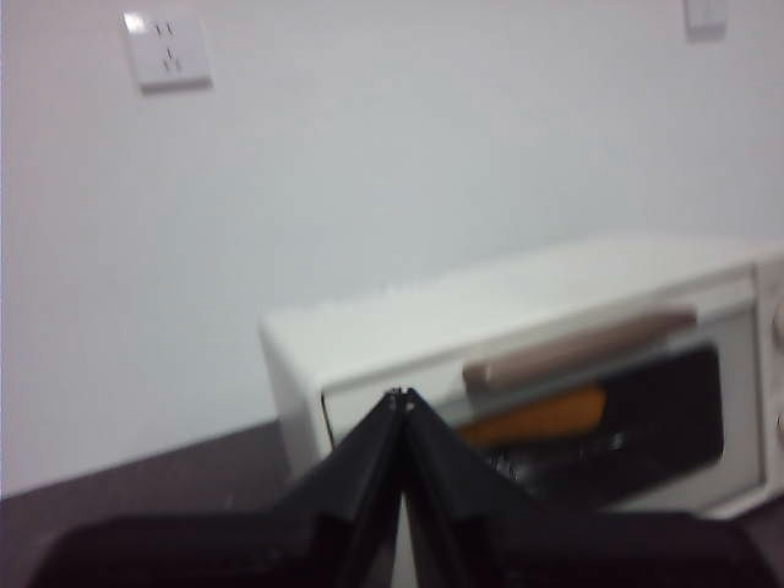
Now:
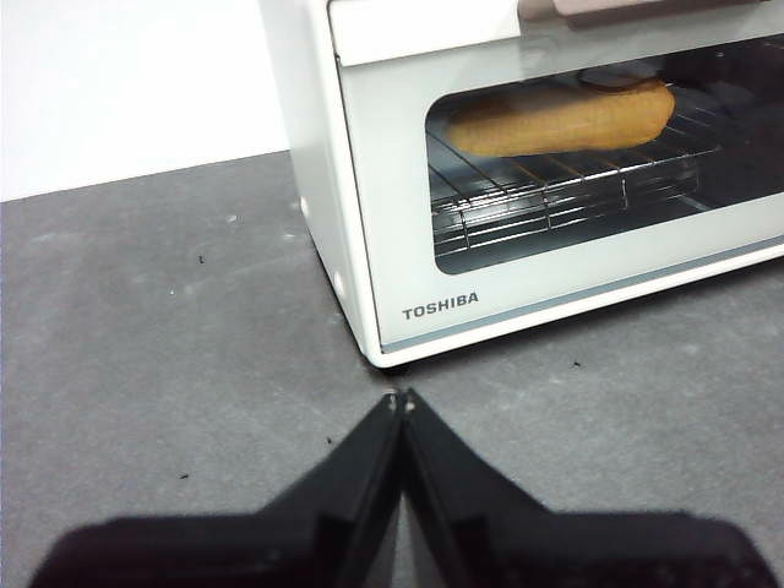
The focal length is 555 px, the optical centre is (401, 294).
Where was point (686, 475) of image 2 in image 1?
out of view
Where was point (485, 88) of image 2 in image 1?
hidden
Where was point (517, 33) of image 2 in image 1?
[465, 391]
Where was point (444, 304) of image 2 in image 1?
out of view
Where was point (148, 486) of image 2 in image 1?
out of view
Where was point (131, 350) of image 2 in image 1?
out of view
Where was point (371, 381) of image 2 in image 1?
out of view
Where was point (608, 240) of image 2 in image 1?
hidden
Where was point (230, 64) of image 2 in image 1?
[230, 352]
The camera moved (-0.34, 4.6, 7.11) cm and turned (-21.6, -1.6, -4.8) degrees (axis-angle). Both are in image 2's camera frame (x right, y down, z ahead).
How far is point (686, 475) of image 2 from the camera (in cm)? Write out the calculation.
In image 1: out of view, so can't triangulate
Depth by eye ~ 24.4 cm
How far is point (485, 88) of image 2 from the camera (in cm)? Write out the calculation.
In image 1: hidden, so can't triangulate
Depth by eye ~ 23.8 cm
